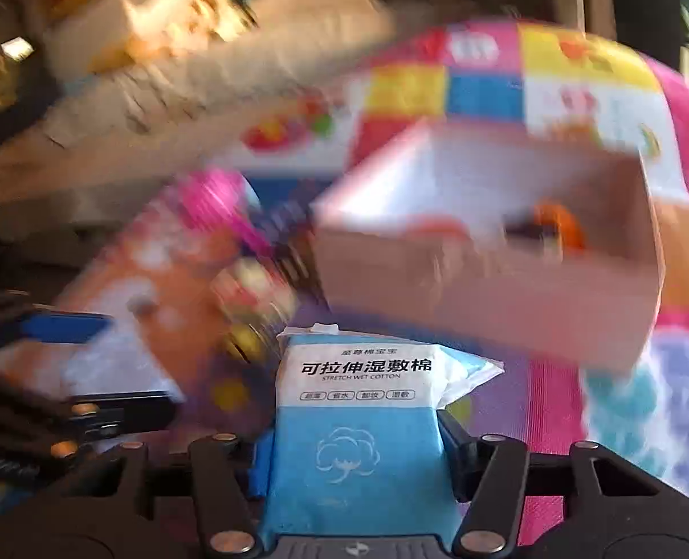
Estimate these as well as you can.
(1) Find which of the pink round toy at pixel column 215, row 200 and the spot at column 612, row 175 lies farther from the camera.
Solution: pink round toy at pixel column 215, row 200
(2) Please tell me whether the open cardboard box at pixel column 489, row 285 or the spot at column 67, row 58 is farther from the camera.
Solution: spot at column 67, row 58
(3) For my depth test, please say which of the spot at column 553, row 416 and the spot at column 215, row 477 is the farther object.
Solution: spot at column 553, row 416
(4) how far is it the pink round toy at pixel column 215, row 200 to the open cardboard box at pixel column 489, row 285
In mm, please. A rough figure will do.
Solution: 295
